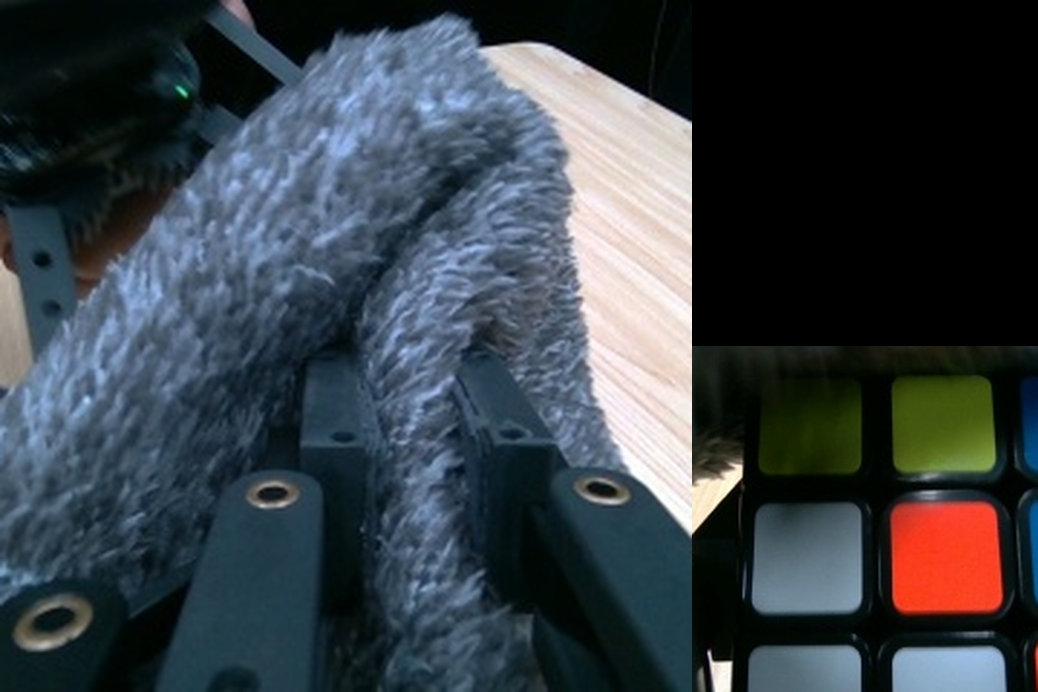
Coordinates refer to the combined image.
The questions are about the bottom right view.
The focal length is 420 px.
Prompt: Along the viewing direction, how far away is pixel (850, 391)? Report lengths in centimetres. Reply in plain English.
Response: Pixel (850, 391) lies at roughly 6.8 cm from the camera.

Prompt: Find the distance between pixel (999, 529) and the camera. Report lengths in centimetres. Reply in plain English.
Response: The range from the camera to pixel (999, 529) is 6.6 cm.

Prompt: Straight-line distance, pixel (1031, 376) to pixel (850, 391)? Report lengths in centimetres. Reply in plain English.
Response: The actual distance between pixel (1031, 376) and pixel (850, 391) is close to 3.0 cm.

Prompt: Depth of pixel (840, 621) from the viewer? Report lengths in centimetres. Reply in plain English.
Response: The picture puts pixel (840, 621) at a depth of 6.6 cm.

